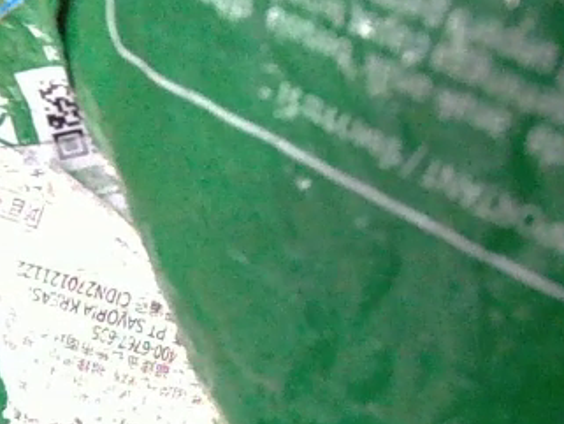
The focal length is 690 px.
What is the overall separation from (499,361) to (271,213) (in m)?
0.019

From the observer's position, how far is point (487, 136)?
4.3 centimetres

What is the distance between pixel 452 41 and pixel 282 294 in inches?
0.86

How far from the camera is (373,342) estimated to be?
0.160 feet

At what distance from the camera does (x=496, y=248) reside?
44mm

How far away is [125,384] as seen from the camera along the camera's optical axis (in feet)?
0.357

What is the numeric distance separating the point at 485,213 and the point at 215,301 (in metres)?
0.022

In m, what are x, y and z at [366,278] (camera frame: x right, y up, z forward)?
(0.006, -0.005, 0.048)

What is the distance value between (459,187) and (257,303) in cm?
1.8

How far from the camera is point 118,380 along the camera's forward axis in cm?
10.9

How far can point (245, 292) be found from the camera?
5.3 cm

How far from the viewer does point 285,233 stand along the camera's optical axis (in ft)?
0.163

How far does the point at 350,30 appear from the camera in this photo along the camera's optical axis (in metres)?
0.043

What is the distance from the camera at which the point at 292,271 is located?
0.165 feet

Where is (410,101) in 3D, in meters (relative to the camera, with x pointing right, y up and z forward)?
(0.008, 0.007, 0.043)

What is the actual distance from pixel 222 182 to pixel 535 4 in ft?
0.081

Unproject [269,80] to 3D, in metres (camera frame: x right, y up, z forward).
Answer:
(-0.001, 0.009, 0.047)

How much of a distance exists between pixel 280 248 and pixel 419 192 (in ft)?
0.037
